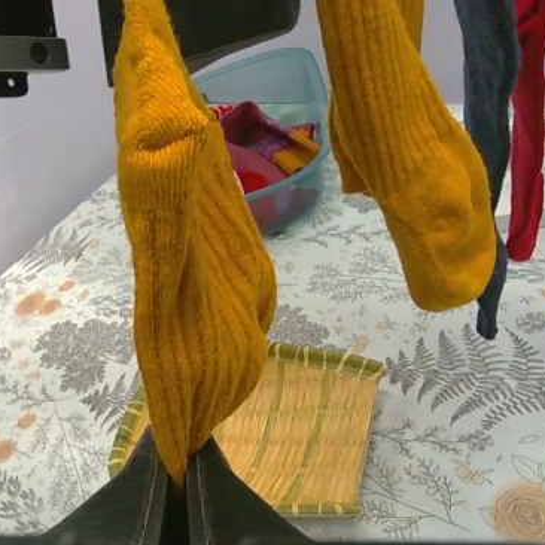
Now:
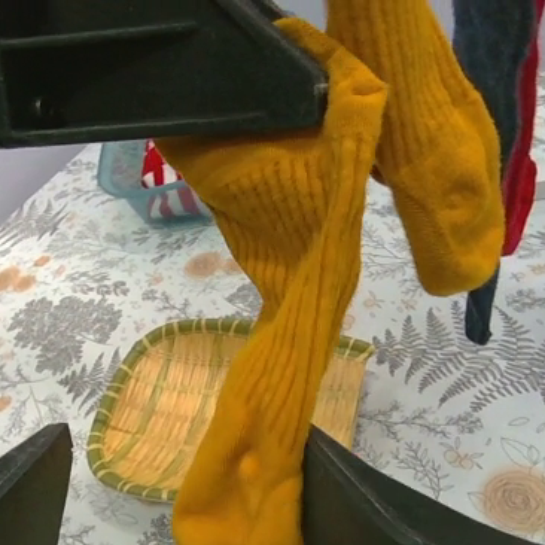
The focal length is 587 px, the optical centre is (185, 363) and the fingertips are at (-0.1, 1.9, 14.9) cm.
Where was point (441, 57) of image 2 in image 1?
[428, 98]
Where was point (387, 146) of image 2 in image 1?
[378, 174]
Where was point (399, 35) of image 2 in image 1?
[384, 80]
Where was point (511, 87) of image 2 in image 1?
[503, 115]
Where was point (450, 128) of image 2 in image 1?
[435, 161]
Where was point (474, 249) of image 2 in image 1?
[461, 269]
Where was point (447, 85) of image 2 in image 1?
[434, 123]
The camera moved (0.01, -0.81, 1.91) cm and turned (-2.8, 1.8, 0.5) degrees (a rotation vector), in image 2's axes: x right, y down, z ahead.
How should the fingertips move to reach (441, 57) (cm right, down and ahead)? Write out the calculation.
Match in image 1: (428, 98)
Lens distortion: small
Corrected for the turn = (428, 98) rotated by (2.8, -1.8, -0.5) degrees = (410, 64)
Shift in x = 410 - 441 = -31 px
Pixels from centre = 410 - 185 = 225 px
Depth = (focal length · move right - pixels from centre · move ahead) / shift = (587 · 0.01 - 225 · 1.91) / (-31) = (5.87 - 429.75) / (-31) = -423.88 / (-31) = 13.7 cm
Right of the camera ≈ 6.1 cm
Down from the camera ≈ -7.3 cm
Offset = (right, down, depth) - fingertips = (6.1, -7.3, 13.7) - (-0.1, 1.9, 14.9) = (6.2, -9.2, -1.2) cm
Is that point where the fingertips would close? no
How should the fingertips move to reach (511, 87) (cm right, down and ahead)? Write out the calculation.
Match in image 1: (503, 115)
Lens distortion: small
Corrected for the turn = (503, 115) rotated by (2.8, -1.8, -0.5) degrees = (484, 82)
Shift in x = 484 - 511 = -27 px
Pixels from centre = 484 - 185 = 299 px
Depth = (focal length · move right - pixels from centre · move ahead) / shift = (587 · 0.01 - 299 · 1.91) / (-27) = (5.87 - 571.09) / (-27) = -565.22 / (-27) = 20.9 cm
Right of the camera ≈ 11.8 cm
Down from the camera ≈ -10.0 cm
Offset = (right, down, depth) - fingertips = (11.8, -10.0, 20.9) - (-0.1, 1.9, 14.9) = (11.9, -11.9, 6.0) cm
Is that point where the fingertips would close? no
